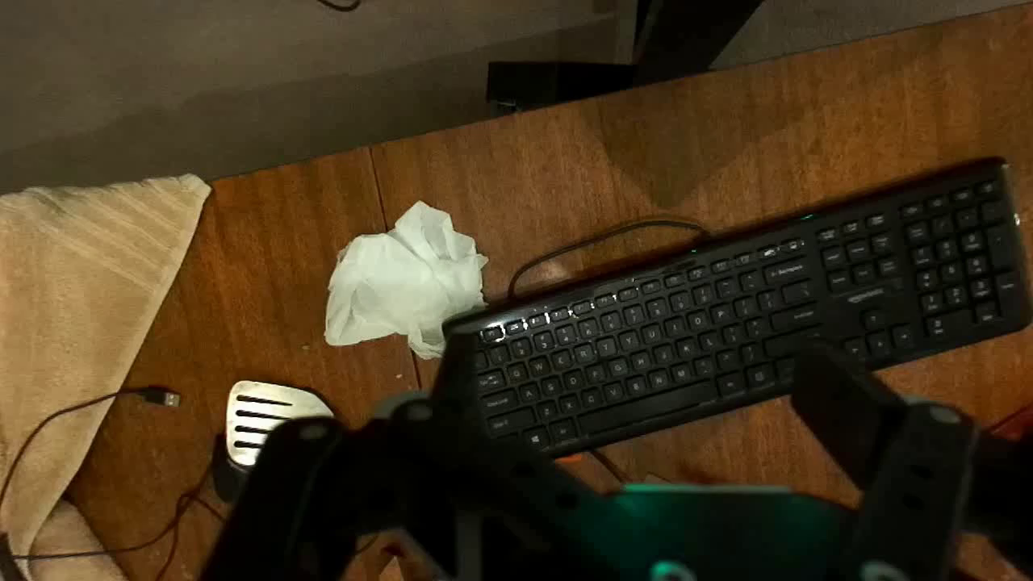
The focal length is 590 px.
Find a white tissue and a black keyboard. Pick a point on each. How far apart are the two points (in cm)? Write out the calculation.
White tissue: pixel (407, 273), depth ≈ 50.0 cm
Black keyboard: pixel (650, 348), depth ≈ 48.7 cm
Gap in the image plane ≈ 21.2 cm
Depth gap = 50.0 - 48.7 = 1.3 cm
Distance = √(gap in the image plane² + depth gap²) = √(21.2² + 1.3²) = 21.2 cm
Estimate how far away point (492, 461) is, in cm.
9.3
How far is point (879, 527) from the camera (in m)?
0.078
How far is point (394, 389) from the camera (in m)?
0.531
